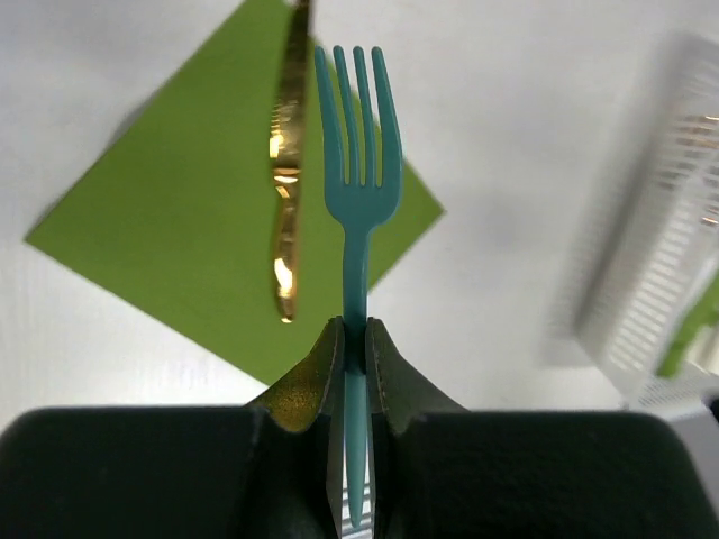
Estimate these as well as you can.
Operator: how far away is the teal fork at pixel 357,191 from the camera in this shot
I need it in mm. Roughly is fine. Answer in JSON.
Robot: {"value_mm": 125}
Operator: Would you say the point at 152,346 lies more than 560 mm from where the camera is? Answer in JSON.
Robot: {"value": false}
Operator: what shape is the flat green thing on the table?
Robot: square
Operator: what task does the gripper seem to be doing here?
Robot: setting out cutlery
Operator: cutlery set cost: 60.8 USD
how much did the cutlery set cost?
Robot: 60.8 USD
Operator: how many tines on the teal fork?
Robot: four
